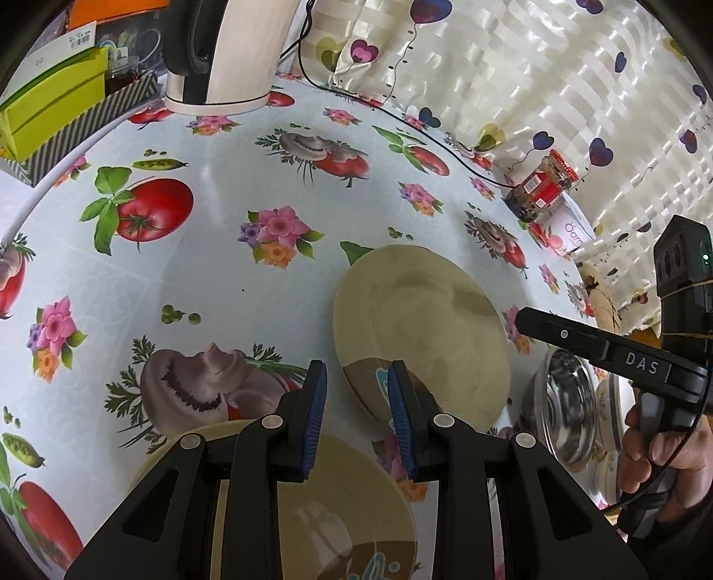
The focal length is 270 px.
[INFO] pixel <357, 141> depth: 30 centimeters
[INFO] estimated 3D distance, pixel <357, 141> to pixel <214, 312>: 27 centimeters
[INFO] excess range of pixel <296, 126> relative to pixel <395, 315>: 9 centimeters
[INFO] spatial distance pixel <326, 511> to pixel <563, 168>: 49 centimeters
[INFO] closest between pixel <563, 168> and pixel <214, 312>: pixel <214, 312>
